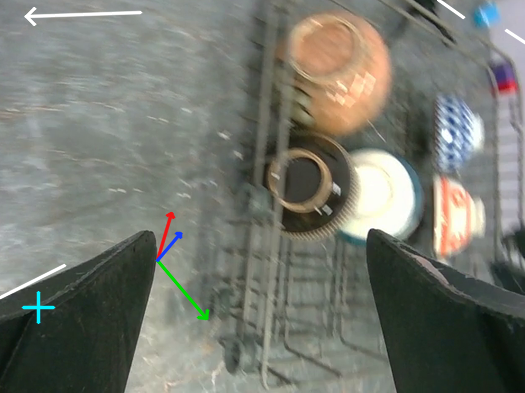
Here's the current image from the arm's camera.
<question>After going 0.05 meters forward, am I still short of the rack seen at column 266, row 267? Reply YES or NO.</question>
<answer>YES</answer>
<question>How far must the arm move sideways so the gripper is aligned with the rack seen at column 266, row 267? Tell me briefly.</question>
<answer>Roughly 0.004 meters right for the rack seen at column 266, row 267.</answer>
